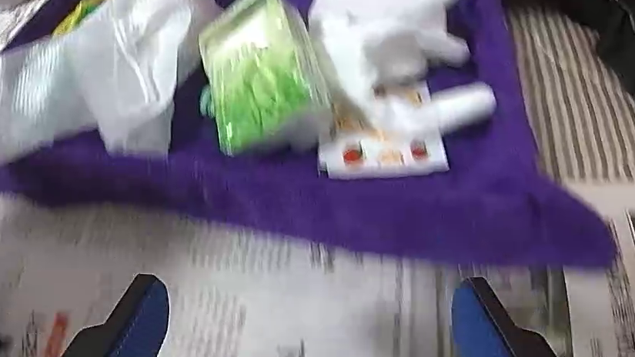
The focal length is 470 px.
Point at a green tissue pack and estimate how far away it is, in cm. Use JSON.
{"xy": [262, 75], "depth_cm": 22.0}
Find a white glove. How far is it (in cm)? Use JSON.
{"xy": [393, 28], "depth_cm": 23.3}
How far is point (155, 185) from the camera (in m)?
0.205
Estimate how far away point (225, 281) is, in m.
0.203
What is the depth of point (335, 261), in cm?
20.4
